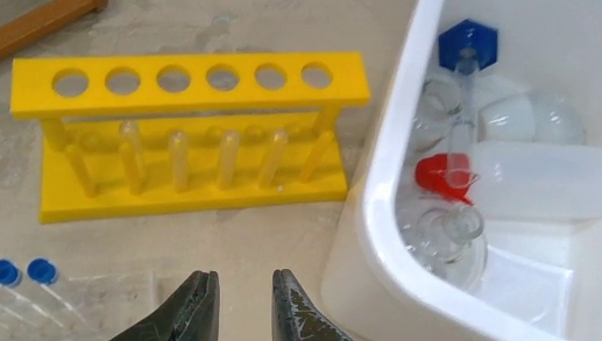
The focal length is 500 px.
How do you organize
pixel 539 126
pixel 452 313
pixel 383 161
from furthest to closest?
1. pixel 539 126
2. pixel 383 161
3. pixel 452 313

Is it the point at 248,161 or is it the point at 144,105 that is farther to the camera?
the point at 248,161

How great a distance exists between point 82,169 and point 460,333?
247 mm

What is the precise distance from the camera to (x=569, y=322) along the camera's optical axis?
0.394 meters

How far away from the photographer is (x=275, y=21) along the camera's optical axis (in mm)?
478

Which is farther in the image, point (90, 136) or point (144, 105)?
point (90, 136)

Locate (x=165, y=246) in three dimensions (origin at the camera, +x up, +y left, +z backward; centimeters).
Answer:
(-5.6, 10.0, -36.3)

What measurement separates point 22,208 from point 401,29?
1.236 feet

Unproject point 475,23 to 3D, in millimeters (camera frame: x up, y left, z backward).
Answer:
(129, -153, -459)

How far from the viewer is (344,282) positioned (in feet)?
1.072

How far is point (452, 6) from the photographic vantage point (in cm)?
45.3

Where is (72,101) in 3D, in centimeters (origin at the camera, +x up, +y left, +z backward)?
(4.2, 14.0, -30.0)

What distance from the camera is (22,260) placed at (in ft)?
1.108

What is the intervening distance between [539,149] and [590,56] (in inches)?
4.12

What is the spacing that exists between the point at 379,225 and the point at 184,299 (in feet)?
0.367

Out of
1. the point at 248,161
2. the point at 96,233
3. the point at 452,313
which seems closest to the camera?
the point at 452,313

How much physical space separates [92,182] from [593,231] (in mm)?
395

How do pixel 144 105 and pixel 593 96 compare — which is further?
pixel 593 96

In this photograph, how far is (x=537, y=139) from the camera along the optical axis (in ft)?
1.441

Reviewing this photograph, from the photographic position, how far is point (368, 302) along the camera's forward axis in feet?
1.023

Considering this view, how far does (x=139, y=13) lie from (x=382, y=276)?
14.03 inches

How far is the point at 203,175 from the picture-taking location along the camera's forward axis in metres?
0.379

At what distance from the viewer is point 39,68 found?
305 millimetres
